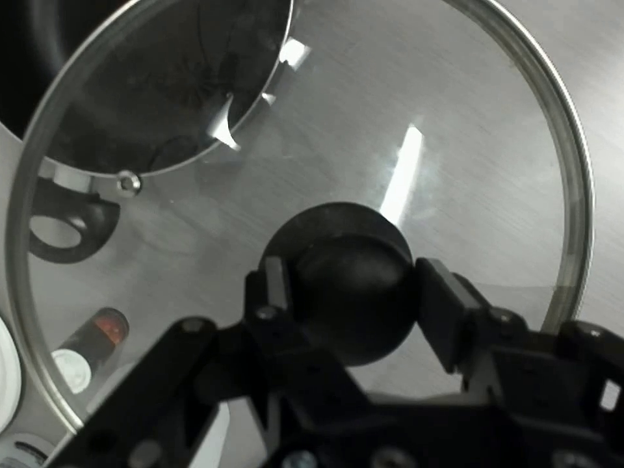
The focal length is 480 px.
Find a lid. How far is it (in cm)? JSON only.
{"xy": [396, 83], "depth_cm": 39.9}
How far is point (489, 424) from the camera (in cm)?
9.1
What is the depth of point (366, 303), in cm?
15.2
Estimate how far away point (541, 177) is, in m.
0.403
